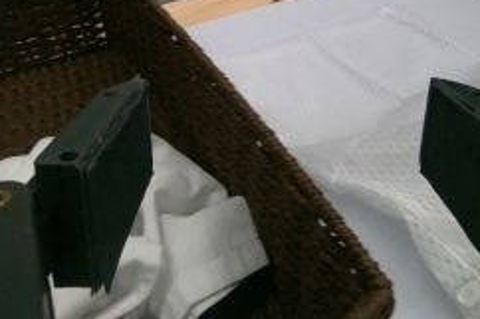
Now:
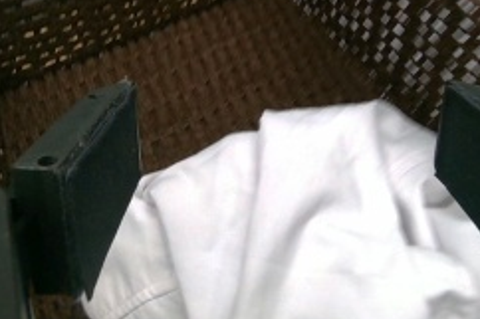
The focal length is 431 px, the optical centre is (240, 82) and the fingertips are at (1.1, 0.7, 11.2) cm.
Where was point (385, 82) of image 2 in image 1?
[175, 124]
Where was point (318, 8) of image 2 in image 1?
[137, 67]
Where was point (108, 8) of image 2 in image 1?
out of view
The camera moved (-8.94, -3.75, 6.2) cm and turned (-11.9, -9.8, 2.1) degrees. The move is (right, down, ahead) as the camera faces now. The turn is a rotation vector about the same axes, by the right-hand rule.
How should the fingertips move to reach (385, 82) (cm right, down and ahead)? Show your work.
Match in image 1: (175, 124)
Lens distortion: small
Without the rotation = (175, 124) rotated by (11.9, 9.8, -2.1) degrees = (249, 35)
Disparity in x = 249 - 385 = -136 px
Pixels from centre = 249 - 240 = 9 px
Depth = (focal length · move right - pixels from centre · move ahead) / disparity = (431 · (-8.94) - 9 · 6.2) / (-136) = (-3853.14 - 55.8) / (-136) = -3908.94 / (-136) = 28.7 cm
Right of the camera = (x - centre x) · depth / focal length = (385 - 240) · 28.7 / 431 = 9.7 cm
Down from the camera = (y - centre y) · depth / focal length = (82 - 82) · 28.7 / 431 = 0.0 cm
Offset = (right, down, depth) - fingertips = (9.7, 0.0, 28.7) - (1.1, 0.7, 11.2) = (8.6, -0.7, 17.5) cm
Would the fingertips close on that exact spot? no
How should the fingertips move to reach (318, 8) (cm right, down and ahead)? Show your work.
Match in image 1: (137, 67)
Lens distortion: small
Without the rotation = (137, 67) rotated by (11.9, 9.8, -2.1) degrees = (209, -21)
Disparity in x = 209 - 318 = -109 px
Pixels from centre = 209 - 240 = -31 px
Depth = (focal length · move right - pixels from centre · move ahead) / disparity = (431 · (-8.94) - (-31) · 6.2) / (-109) = (-3853.14 - (-192.2)) / (-109) = -3660.94 / (-109) = 33.6 cm
Right of the camera = (x - centre x) · depth / focal length = (318 - 240) · 33.6 / 431 = 6.1 cm
Down from the camera = (y - centre y) · depth / focal length = (8 - 82) · 33.6 / 431 = -5.8 cm
Offset = (right, down, depth) - fingertips = (6.1, -5.8, 33.6) - (1.1, 0.7, 11.2) = (5.0, -6.5, 22.4) cm
Would the fingertips close on that exact spot? no
